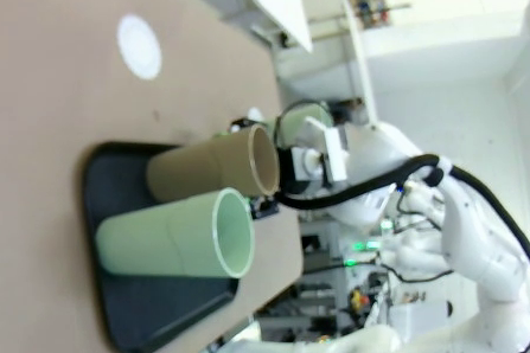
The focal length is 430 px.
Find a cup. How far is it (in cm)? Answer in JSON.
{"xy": [198, 236], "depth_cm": 39.0}
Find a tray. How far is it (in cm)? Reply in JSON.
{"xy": [148, 309], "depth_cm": 54.7}
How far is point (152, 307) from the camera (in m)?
0.554
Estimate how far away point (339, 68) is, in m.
3.386
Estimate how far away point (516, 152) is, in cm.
370.4
